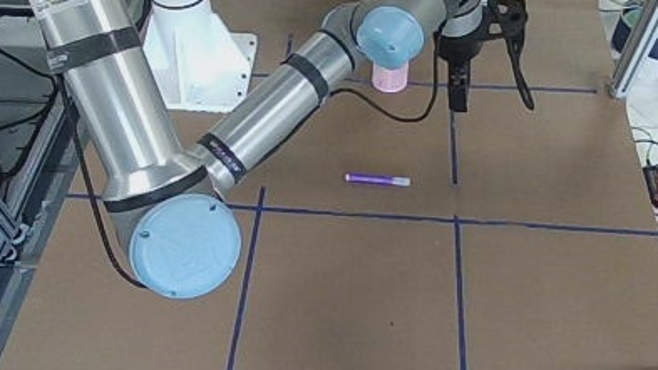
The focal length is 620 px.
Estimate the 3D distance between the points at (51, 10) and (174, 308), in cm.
64.1
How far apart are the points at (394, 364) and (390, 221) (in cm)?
30.1
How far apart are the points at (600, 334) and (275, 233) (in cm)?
62.8
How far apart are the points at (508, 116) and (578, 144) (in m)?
0.165
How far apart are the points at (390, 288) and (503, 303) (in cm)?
20.7
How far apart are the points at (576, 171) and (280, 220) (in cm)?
63.5
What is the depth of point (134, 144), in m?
0.647
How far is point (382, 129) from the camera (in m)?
1.389
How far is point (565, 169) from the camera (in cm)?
131.5
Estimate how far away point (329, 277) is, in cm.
116.2
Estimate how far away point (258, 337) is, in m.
1.093
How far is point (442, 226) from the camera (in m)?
1.229
